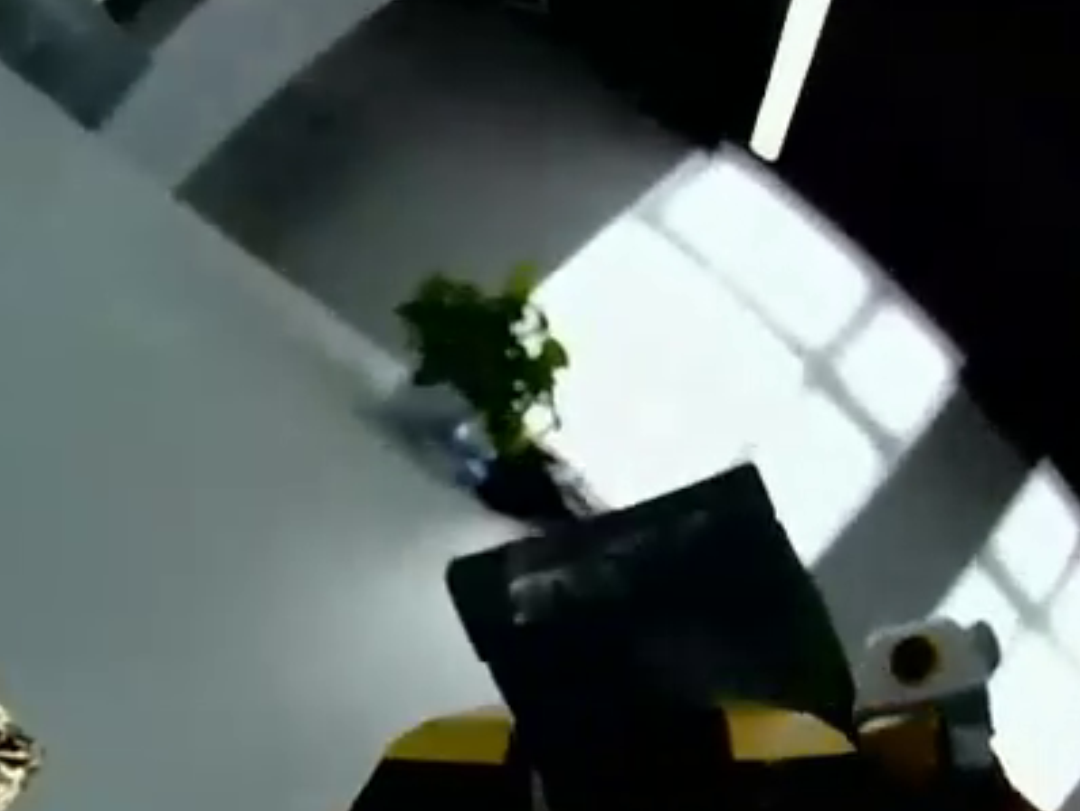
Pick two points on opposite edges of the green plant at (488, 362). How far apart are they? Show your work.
Physical size ≈ 35.1 cm
Edge pixels: (456, 280), (523, 449)
Size in the image = √((523 - 456)² + (449 - 280)²) = 182 px
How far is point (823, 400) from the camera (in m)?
2.412
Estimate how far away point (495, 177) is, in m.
2.446
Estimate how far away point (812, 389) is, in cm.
241.6
